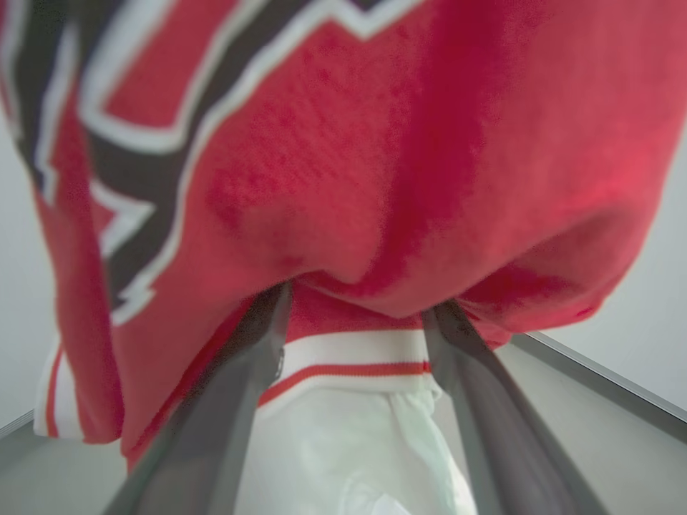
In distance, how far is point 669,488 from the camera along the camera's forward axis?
1.605 ft

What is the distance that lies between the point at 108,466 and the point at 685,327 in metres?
0.823

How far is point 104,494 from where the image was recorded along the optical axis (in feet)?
1.510

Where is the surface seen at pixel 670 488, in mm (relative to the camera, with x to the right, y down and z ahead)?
(479, 340, 488)

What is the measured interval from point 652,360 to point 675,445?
0.588 ft

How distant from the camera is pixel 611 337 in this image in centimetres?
52.5

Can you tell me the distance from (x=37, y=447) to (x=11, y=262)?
317mm

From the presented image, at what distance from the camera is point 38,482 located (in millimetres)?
467

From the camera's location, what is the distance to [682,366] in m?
0.472

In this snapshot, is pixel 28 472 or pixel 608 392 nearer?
pixel 28 472

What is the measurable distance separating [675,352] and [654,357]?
2.7cm

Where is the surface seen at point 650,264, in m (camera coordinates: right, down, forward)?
(0.401, 0.009, 0.447)

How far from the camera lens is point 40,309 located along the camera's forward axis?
1.389 feet

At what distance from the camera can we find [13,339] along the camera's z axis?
0.415m

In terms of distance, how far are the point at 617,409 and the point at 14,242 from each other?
2.922 feet

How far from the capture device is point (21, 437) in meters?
0.511

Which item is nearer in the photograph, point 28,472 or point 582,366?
point 28,472

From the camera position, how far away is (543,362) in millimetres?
644

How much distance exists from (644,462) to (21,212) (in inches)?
35.54

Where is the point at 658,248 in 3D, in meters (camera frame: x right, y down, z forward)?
(0.400, -0.011, 0.435)
